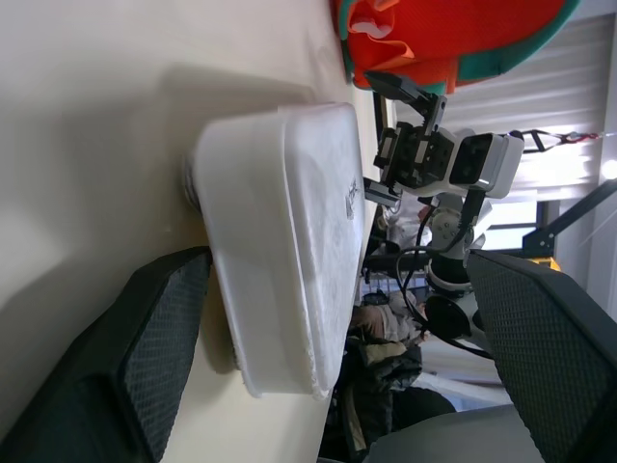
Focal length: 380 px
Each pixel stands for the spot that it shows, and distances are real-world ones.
From the spot at column 131, row 325 to the spot at column 52, row 162 it is 0.03 metres.
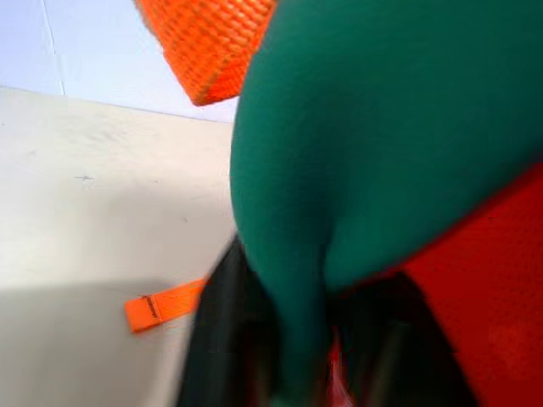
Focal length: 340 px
From the spot at column 293, row 91 to the spot at column 317, row 341 it is 0.05 metres.
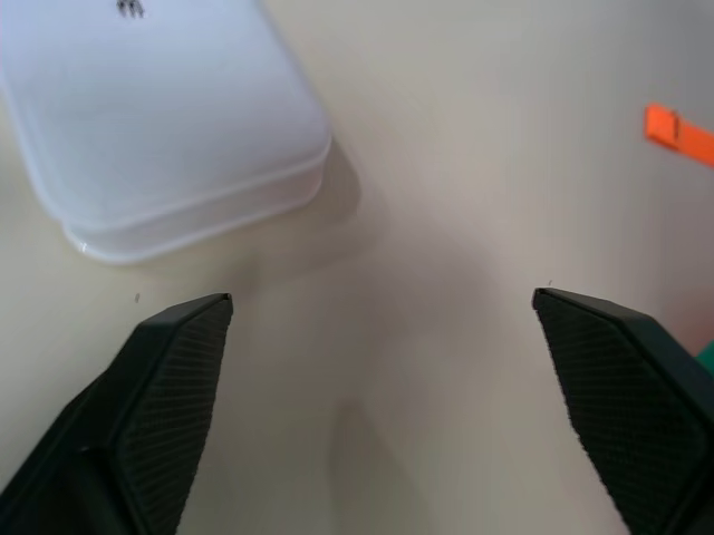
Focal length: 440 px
From the spot at column 563, row 390 to the spot at column 78, row 118 it is 0.13 metres.
